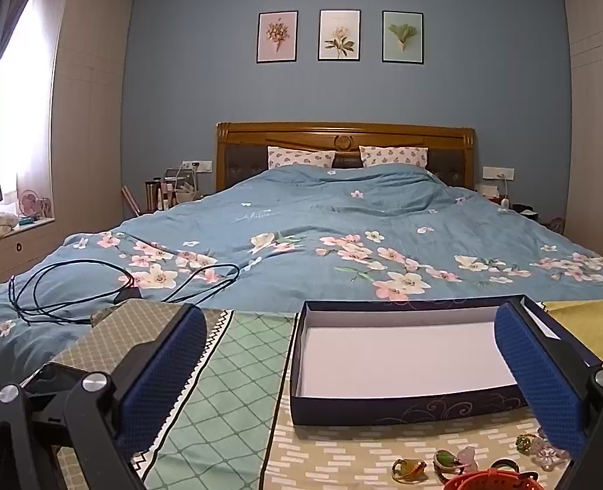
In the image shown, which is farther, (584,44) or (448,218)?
(584,44)

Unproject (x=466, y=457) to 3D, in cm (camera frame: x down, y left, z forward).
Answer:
(15.8, -11.1, 20.7)

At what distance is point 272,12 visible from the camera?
7.276 ft

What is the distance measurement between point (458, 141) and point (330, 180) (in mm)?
949

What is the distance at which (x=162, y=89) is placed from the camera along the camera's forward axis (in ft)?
8.182

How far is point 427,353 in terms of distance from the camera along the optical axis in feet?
1.200

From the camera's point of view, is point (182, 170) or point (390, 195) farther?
point (182, 170)

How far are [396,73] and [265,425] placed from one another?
2.436m

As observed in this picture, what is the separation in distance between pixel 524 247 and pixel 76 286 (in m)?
1.294

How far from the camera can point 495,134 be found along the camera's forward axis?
7.217 feet

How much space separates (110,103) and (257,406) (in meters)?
2.872

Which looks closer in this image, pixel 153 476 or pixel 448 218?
pixel 153 476

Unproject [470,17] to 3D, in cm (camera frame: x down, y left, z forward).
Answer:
(-162.8, -118.1, 199.6)

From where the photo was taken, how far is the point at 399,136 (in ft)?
7.318

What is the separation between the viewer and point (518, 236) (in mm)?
1125

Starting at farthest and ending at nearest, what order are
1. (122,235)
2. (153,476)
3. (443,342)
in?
(122,235) → (443,342) → (153,476)

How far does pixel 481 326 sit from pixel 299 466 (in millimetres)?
298

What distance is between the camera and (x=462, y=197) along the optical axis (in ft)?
6.182

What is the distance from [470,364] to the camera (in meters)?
0.336

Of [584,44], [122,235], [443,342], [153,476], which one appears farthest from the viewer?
[584,44]

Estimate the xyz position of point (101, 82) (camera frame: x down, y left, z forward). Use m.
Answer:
(-1.172, 1.591, 2.260)

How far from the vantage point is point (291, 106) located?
7.812ft

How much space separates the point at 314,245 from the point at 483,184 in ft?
6.350
